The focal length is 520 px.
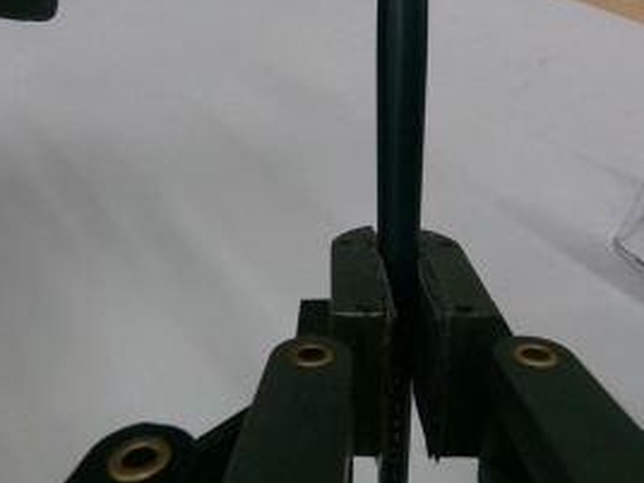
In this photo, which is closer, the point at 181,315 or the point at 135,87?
the point at 181,315

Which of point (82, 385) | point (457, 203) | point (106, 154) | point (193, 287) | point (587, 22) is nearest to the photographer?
point (82, 385)

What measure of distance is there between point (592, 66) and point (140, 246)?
290 mm

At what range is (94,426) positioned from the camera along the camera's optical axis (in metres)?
0.179

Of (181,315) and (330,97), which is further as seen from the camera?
(330,97)

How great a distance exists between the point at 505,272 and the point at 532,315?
22 mm

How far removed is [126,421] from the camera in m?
0.179

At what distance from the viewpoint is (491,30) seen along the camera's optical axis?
0.361 m

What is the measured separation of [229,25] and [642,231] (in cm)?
30.3

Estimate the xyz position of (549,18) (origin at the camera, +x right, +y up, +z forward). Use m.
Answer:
(0.164, 0.162, 0.369)

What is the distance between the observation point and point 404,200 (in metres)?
0.075

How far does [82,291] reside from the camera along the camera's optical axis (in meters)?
0.219

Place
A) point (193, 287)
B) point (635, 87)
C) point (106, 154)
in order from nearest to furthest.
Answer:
point (193, 287), point (106, 154), point (635, 87)

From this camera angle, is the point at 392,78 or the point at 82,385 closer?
the point at 392,78

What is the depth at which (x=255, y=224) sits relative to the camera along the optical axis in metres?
0.241

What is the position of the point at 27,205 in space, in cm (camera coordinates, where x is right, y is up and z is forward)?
(-14.1, 1.7, 25.5)

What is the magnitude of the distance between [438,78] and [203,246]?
18.4 centimetres

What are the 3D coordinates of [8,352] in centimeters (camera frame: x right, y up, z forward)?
(-11.7, -4.1, 20.0)

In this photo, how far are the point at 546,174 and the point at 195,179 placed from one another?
0.575 ft

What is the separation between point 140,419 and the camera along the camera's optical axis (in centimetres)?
18.0

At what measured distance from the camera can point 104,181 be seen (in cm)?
26.5

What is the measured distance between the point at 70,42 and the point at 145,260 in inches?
8.86

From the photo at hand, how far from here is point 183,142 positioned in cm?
28.5
